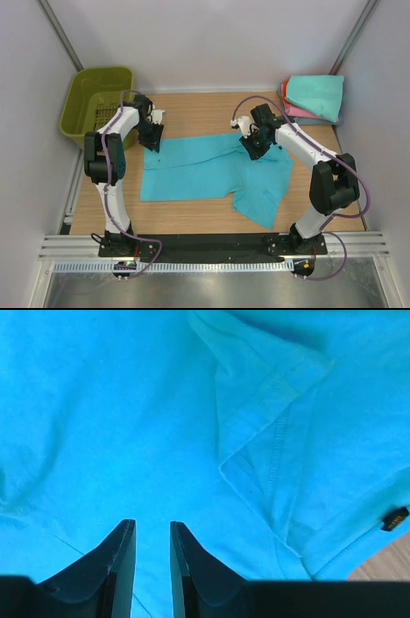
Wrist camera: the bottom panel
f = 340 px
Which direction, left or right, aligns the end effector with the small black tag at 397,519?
Right.

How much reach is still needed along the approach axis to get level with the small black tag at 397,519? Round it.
5 centimetres.

